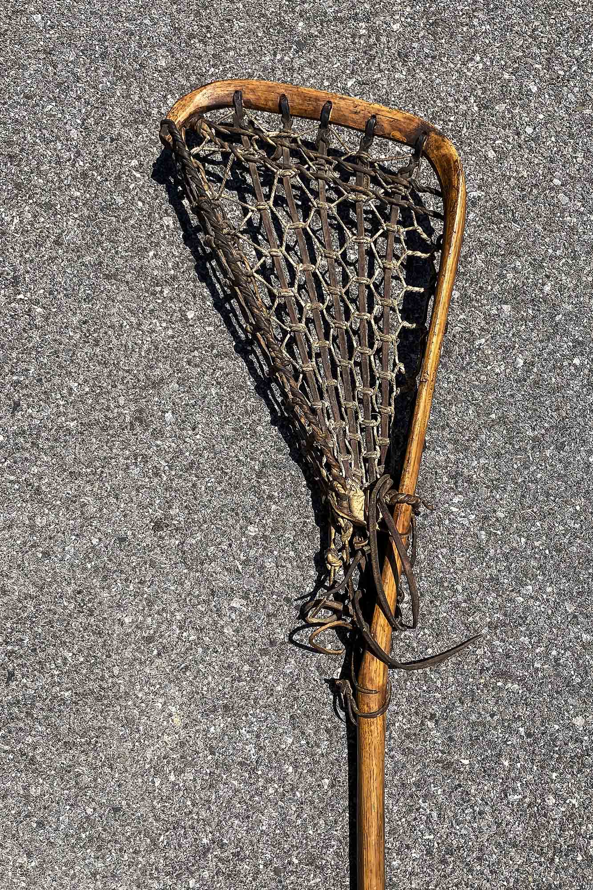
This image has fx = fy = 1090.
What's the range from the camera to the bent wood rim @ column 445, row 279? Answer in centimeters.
~95.1 cm
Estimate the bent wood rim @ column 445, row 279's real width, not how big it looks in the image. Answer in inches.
~10.5 in
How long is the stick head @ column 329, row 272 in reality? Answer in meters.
~0.491 m
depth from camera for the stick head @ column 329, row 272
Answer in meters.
~0.969 m
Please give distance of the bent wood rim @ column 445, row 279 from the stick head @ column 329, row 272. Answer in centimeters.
~10.3 cm
